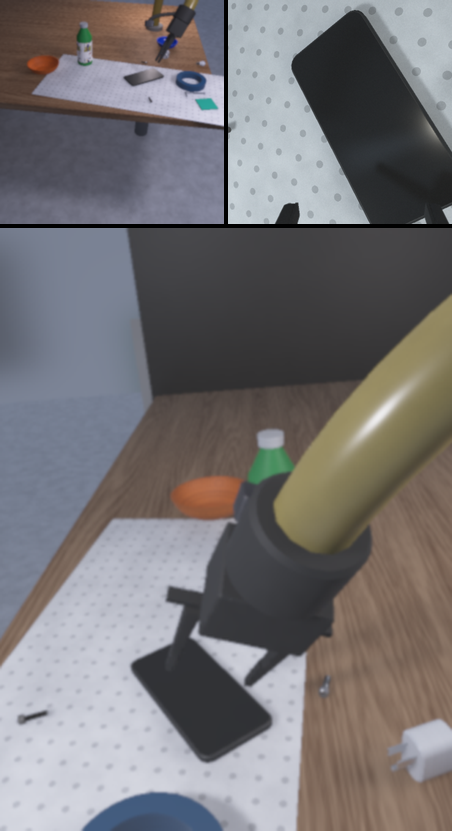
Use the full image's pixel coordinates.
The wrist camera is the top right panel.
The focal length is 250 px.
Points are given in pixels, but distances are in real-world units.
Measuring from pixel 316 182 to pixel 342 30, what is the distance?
11.7 centimetres

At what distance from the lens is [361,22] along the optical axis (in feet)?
0.595

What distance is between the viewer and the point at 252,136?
0.233 meters

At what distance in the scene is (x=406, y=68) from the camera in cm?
17.4

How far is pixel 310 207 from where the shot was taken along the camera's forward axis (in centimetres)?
20.4

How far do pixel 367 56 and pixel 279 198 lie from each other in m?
0.136

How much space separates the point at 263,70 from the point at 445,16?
155 mm

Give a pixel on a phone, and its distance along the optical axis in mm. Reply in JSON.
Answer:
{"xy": [377, 124], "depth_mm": 173}

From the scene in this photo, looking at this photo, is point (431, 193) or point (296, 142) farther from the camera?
point (296, 142)

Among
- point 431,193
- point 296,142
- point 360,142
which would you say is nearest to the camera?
point 431,193

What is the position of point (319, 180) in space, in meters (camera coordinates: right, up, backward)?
(-0.016, -0.054, -0.201)

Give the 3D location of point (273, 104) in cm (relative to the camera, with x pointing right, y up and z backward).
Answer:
(-5.7, 0.7, -22.4)

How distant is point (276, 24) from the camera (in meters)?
0.226

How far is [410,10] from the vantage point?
17.4 cm

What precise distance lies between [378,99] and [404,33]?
5.0 centimetres

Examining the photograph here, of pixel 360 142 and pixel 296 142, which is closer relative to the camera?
pixel 360 142

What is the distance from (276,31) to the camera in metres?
0.226

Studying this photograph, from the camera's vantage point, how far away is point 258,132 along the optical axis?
0.756ft
